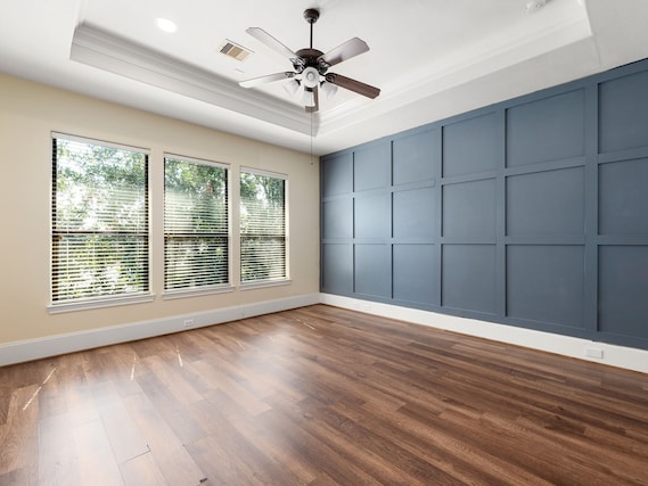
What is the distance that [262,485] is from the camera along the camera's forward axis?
159 centimetres

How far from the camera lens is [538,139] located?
3456 mm

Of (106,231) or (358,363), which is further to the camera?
(106,231)

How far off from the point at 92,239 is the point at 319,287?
3.81 meters

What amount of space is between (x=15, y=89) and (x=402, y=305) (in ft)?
17.9

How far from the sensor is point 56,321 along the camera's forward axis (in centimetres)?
357

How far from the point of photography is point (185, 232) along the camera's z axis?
4562 millimetres

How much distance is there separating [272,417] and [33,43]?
3832 mm

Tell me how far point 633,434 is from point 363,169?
15.0 ft

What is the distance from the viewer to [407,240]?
4.74 meters

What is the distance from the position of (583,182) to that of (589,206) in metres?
0.27

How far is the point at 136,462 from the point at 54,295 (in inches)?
108

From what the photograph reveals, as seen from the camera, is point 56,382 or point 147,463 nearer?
point 147,463

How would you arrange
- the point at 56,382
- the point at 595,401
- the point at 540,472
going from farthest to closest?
the point at 56,382 → the point at 595,401 → the point at 540,472

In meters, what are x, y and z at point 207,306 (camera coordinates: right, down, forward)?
(-1.77, 0.98, 4.73)

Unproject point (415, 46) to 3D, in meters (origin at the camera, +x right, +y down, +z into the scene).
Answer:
(0.99, -2.13, 3.25)

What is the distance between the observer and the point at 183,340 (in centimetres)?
401

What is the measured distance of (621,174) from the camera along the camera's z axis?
293 centimetres

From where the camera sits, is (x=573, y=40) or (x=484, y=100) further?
(x=484, y=100)

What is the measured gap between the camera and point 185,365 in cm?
318

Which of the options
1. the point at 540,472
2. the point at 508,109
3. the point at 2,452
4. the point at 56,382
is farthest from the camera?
the point at 508,109

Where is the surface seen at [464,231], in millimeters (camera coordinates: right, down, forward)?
(1929, -156, 4087)

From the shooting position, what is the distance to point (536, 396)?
7.91 feet
